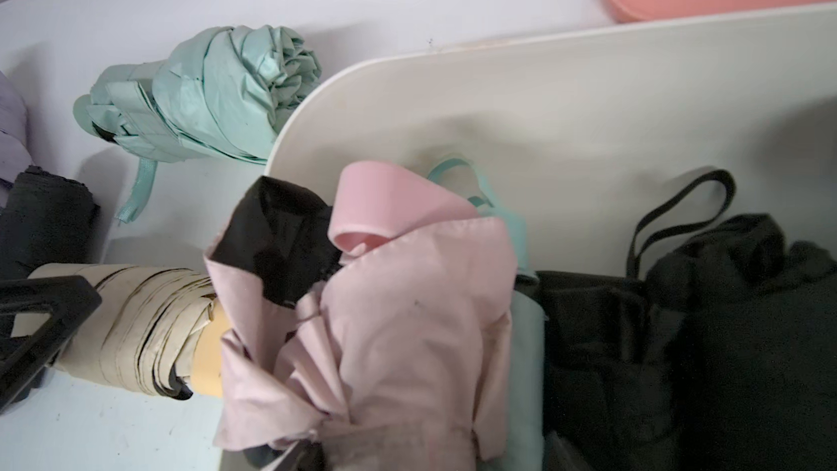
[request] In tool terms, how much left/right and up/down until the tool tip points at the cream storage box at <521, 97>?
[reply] You point straight at the cream storage box at <521, 97> after moving 3.7 centimetres to the right and 8.3 centimetres up.
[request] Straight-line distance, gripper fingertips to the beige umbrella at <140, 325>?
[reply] The beige umbrella at <140, 325> sits 19.1 centimetres from the gripper's fingertips.
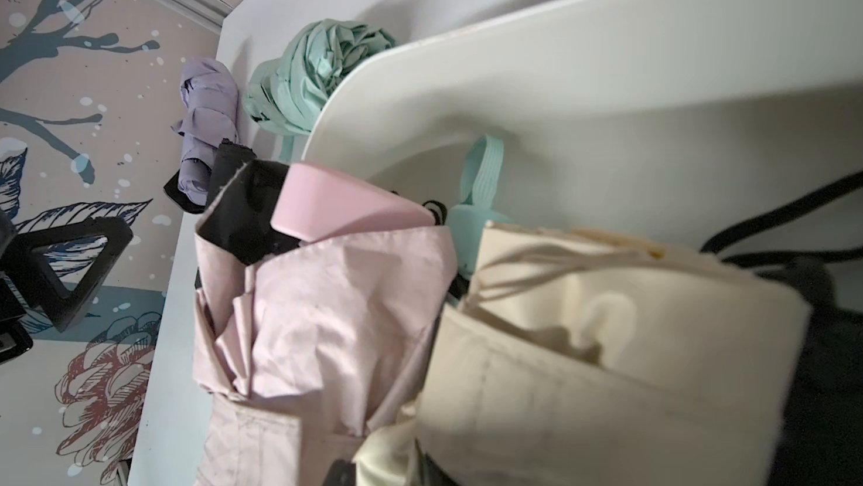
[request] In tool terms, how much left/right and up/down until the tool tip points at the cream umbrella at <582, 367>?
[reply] You point straight at the cream umbrella at <582, 367> after moving 3.2 centimetres to the right and 4.3 centimetres up.
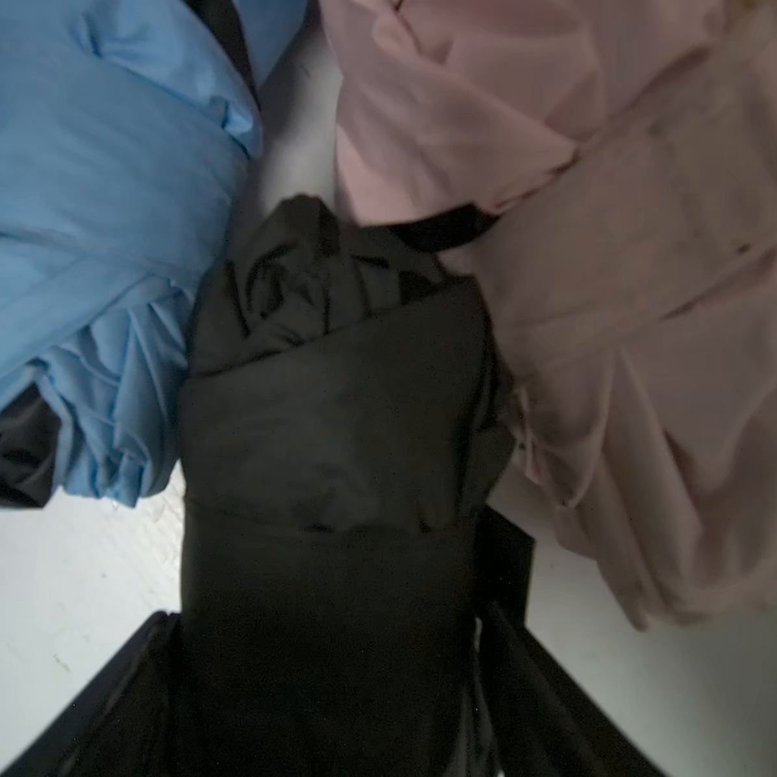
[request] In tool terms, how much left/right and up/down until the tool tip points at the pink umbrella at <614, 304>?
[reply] You point straight at the pink umbrella at <614, 304> after moving 5.0 centimetres to the right and 6.5 centimetres up.
